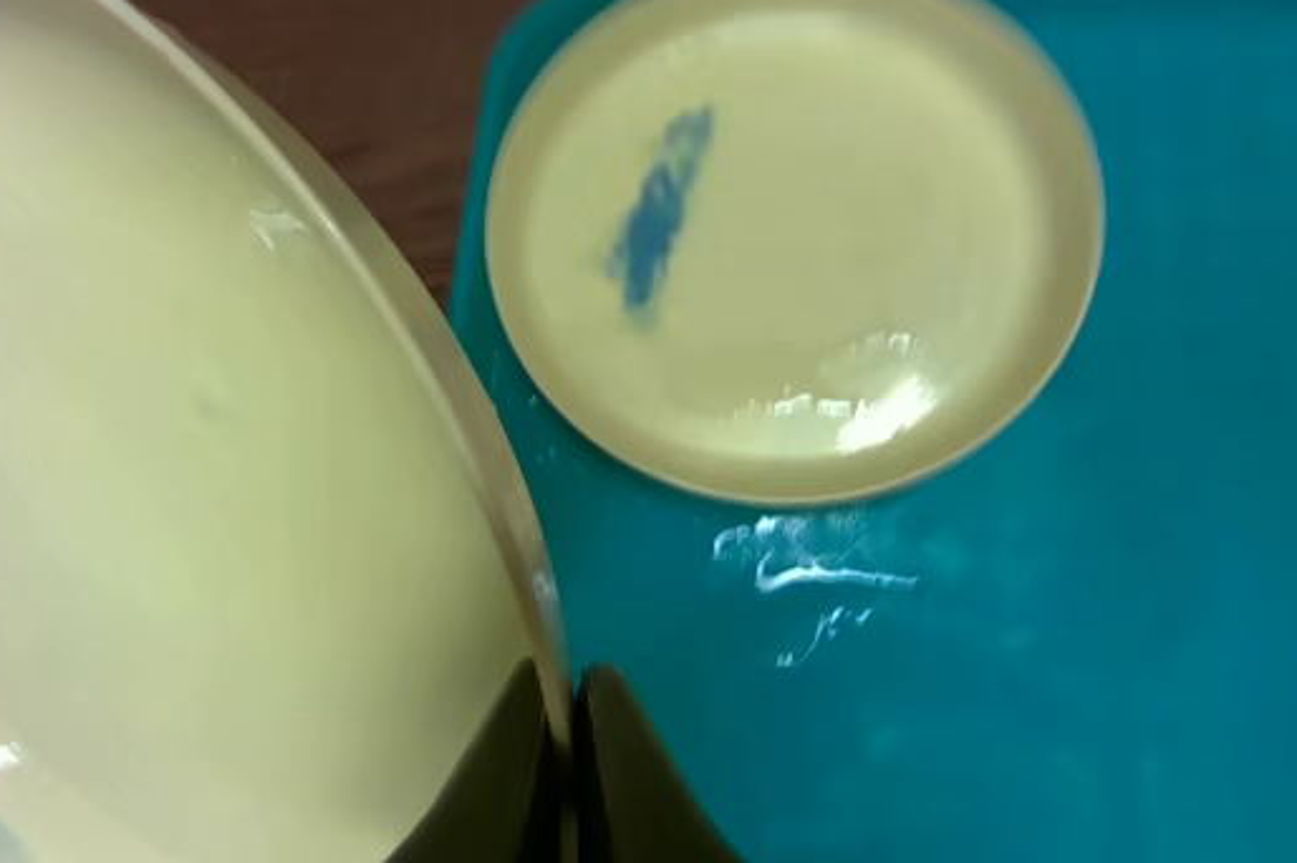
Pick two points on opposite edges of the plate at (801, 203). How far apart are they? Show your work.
Real span ≈ 18.7 cm
Edges: (488, 232), (1101, 232)
Span in pixels = 1101 - 488 = 613 px
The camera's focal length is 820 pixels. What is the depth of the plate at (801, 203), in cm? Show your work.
Depth = focal length · real span / span in pixels = 820 · 18.7 / 613 = 25.0 cm
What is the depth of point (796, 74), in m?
0.279
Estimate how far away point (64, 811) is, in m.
0.140
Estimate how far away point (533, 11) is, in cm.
29.7
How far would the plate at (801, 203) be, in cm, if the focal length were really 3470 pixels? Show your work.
Depth = focal length · real span / span in pixels = 3470 · 18.7 / 613 = 105.9 cm
